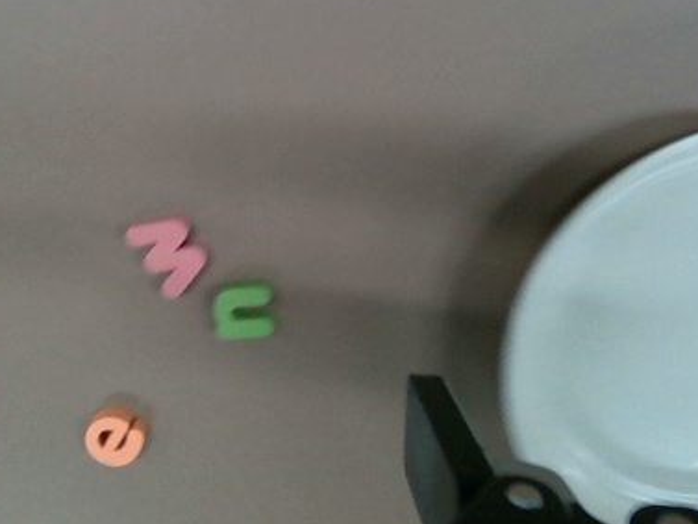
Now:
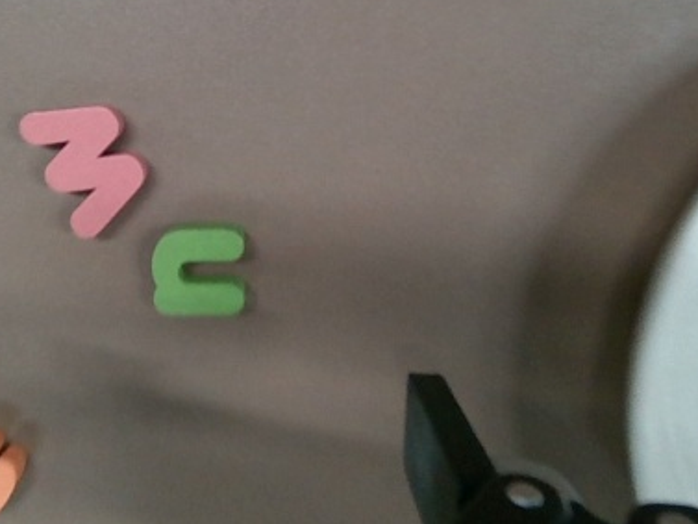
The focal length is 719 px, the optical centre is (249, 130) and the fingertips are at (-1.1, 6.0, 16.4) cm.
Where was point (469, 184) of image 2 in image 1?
[411, 243]
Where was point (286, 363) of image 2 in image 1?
[303, 362]
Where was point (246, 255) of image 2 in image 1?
[273, 300]
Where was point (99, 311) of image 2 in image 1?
[181, 340]
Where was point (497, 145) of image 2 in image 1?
[427, 217]
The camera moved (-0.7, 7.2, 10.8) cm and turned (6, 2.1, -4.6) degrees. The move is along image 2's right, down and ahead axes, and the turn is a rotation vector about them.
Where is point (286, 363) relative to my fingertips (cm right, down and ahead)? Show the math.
Match in image 1: (303, 362)
Lens distortion: small
Corrected for the turn = (303, 362) rotated by (-6, -2.1, 4.6) degrees = (256, 451)
Parallax in y = 451 − 363 = 88 px
Pixels from centre = 451 − 130 = 321 px
Depth = (focal length × move down − pixels from centre × move ahead) ÷ parallax = (719 × 7.2 − 321 × 10.8) ÷ 88 = (5176.8 − 3466.8) ÷ 88 = 1710 ÷ 88 = 19.4 cm
Right of the camera = (x − centre x) × depth ÷ focal length = (286 − 249) × 19.4 ÷ 719 = 1.0 cm
Down from the camera = (y − centre y) × depth ÷ focal length = (363 − 130) × 19.4 ÷ 719 = 6.3 cm
Offset = (right, down, depth) − fingertips = (1.0, 6.3, 19.4) − (-1.1, 6.0, 16.4) = (2.1, 0.3, 3.0) cm
If I closed now, would that point be between the fingertips? no
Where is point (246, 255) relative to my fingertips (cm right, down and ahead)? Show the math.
Match in image 1: (273, 300)
Lens distortion: small
Corrected for the turn = (273, 300) rotated by (-6, -2.1, 4.6) degrees = (230, 382)
Parallax in y = 382 − 255 = 127 px
Pixels from centre = 382 − 130 = 252 px
Depth = (focal length × move down − pixels from centre × move ahead) ÷ parallax = (719 × 7.2 − 252 × 10.8) ÷ 127 = (5176.8 − 2721.6) ÷ 127 = 2455.2 ÷ 127 = 19.3 cm
Right of the camera = (x − centre x) × depth ÷ focal length = (246 − 249) × 19.3 ÷ 719 = -0.1 cm
Down from the camera = (y − centre y) × depth ÷ focal length = (255 − 130) × 19.3 ÷ 719 = 3.4 cm
Offset = (right, down, depth) − fingertips = (-0.1, 3.4, 19.3) − (-1.1, 6.0, 16.4) = (1.0, -2.6, 2.9) cm
If I closed now, would that point be between the fingertips? no
